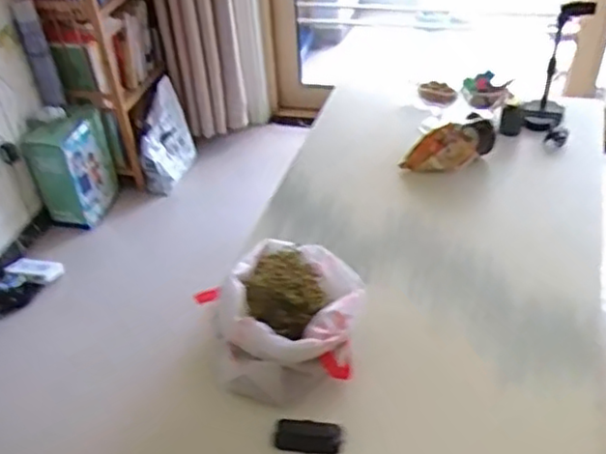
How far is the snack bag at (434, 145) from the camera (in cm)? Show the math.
Opposite edges: (405, 155), (478, 155)
True size ≈ 16.8 cm
Size in pixels = 478 - 405 = 73 px
Focal length ≈ 660 px
Depth = focal length × true size / size in pixels = 660 × 16.8 / 73 = 151.9 cm
